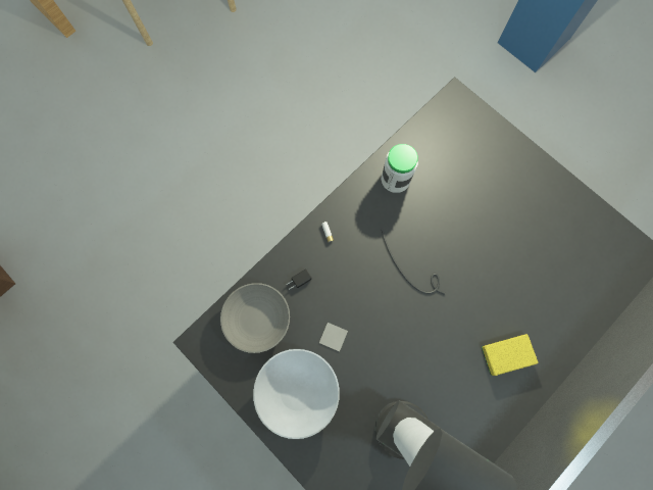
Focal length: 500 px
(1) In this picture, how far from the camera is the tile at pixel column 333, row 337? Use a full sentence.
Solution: Looking through the camera, the tile at pixel column 333, row 337 is about 46.2 in away.
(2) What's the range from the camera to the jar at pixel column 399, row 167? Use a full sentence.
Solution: Looking through the camera, the jar at pixel column 399, row 167 is about 44.8 in away.
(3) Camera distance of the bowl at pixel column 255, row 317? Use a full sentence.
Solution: Relative to the camera, the bowl at pixel column 255, row 317 sits at a depth of 46.7 in.
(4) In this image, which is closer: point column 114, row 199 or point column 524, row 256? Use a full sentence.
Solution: Weighing point column 114, row 199 against point column 524, row 256 for camera distance, the nearer is point column 524, row 256.
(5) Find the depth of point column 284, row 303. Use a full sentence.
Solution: The camera sees point column 284, row 303 at a depth of 46.0 in.
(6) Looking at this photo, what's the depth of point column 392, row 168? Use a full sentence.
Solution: The distance between the lens and point column 392, row 168 is 45.2 in.
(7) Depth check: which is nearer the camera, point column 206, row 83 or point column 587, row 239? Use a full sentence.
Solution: Of point column 587, row 239 and point column 206, row 83, the one nearer the lens is point column 587, row 239.
